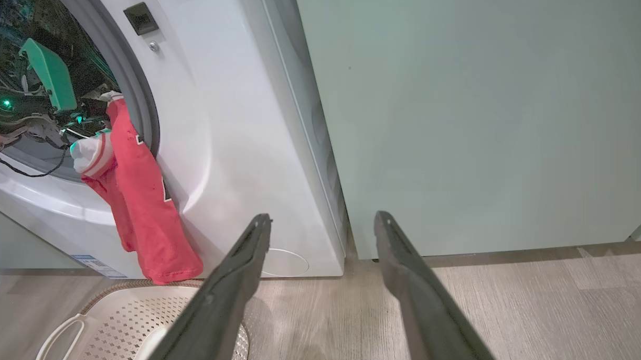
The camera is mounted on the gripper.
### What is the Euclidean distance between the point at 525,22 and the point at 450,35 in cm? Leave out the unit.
5.4

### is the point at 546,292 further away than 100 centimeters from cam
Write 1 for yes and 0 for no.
0

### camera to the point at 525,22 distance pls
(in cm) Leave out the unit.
18.4

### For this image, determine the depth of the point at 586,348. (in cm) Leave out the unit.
35.1

